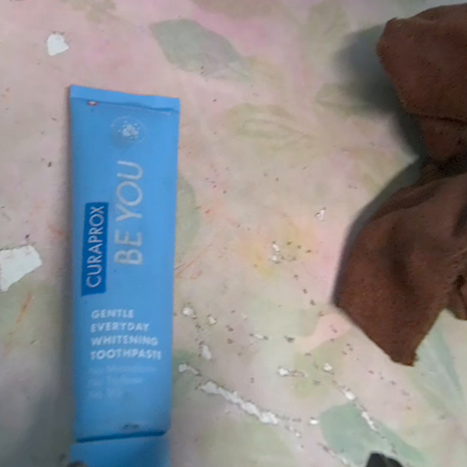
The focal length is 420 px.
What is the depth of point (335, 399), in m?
0.16
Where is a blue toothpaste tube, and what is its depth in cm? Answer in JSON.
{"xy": [125, 128], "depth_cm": 15.9}
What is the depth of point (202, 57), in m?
0.20
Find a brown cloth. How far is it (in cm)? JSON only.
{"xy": [451, 248], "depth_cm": 16.5}
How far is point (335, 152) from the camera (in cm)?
20.5
